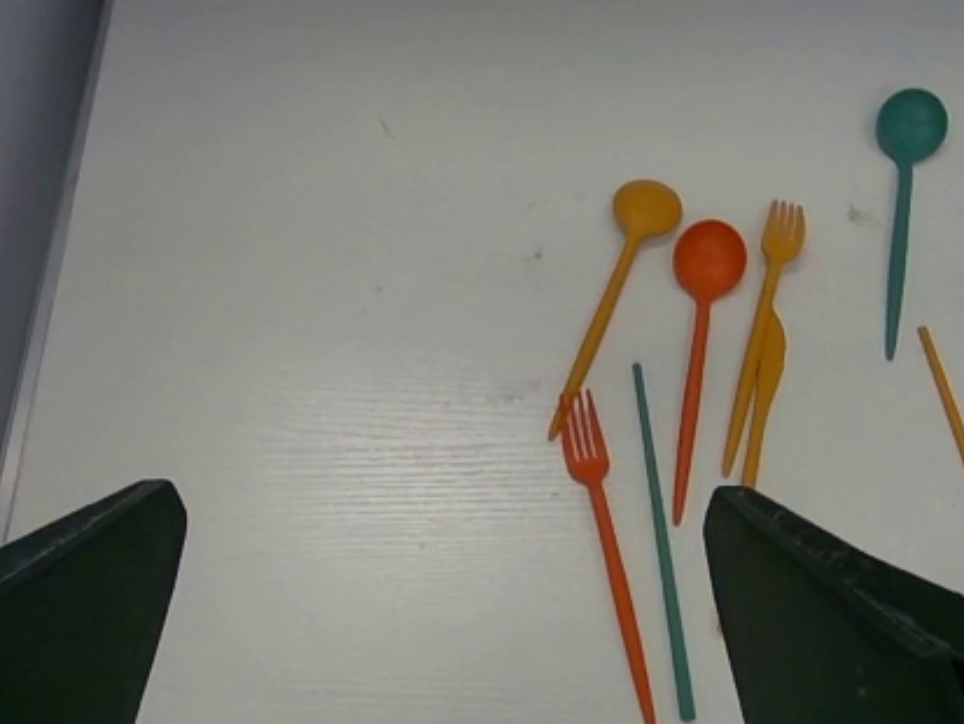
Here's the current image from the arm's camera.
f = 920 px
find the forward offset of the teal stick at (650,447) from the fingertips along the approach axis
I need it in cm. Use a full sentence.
Projected onto the approach axis, the distance from the fingertips to the teal stick at (650,447) comes to 20.7 centimeters.

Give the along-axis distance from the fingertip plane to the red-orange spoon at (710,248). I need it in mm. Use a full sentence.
The gripper's remaining advance to be level with the red-orange spoon at (710,248) is 308 millimeters.

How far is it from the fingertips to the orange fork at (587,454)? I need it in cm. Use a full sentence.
The distance from the fingertips to the orange fork at (587,454) is 34.1 centimeters.

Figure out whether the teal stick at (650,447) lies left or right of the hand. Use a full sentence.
The teal stick at (650,447) is positioned to the gripper's right.

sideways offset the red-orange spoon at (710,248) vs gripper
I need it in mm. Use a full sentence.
The TCP must translate sideways to align with the red-orange spoon at (710,248), by 136 millimeters right.

